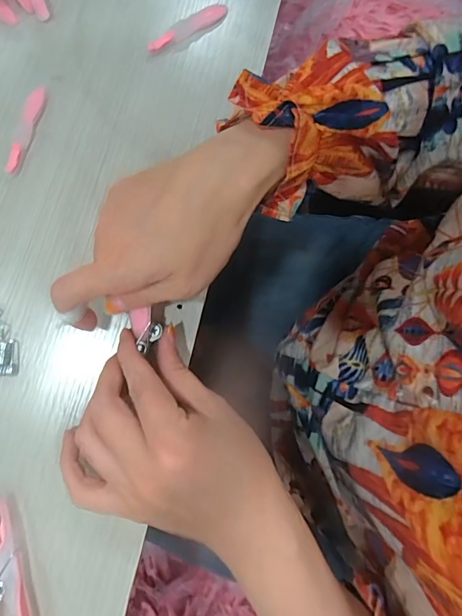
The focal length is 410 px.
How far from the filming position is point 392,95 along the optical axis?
10.15 inches

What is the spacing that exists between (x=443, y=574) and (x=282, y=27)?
853 millimetres

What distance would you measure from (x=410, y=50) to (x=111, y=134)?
218 millimetres

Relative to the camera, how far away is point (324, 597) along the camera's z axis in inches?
10.13

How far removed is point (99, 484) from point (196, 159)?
0.193 meters

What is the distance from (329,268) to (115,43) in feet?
1.070

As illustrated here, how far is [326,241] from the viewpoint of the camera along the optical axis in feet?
1.587

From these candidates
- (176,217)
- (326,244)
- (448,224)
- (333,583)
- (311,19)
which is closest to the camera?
(176,217)

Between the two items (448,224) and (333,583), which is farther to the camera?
(448,224)

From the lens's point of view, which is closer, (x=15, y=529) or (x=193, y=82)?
(x=15, y=529)

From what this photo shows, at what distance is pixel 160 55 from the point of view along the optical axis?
11.50 inches

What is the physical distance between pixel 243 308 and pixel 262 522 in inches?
10.63

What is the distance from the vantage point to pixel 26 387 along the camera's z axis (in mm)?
275

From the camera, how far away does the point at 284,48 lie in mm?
764

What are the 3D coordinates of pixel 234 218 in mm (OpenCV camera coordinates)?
(1, -51, 221)

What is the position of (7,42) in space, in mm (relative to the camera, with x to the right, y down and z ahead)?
(-192, -229, 284)

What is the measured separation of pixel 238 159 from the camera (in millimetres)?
220

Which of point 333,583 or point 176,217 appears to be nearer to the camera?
point 176,217

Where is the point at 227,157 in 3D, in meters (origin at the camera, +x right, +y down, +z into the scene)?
(-0.002, -0.086, 0.220)

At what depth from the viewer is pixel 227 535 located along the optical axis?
0.806 ft

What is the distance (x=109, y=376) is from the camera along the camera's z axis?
252 mm

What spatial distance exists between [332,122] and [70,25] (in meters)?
0.241

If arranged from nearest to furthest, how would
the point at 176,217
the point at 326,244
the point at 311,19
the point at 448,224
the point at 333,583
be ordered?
the point at 176,217 → the point at 333,583 → the point at 448,224 → the point at 326,244 → the point at 311,19
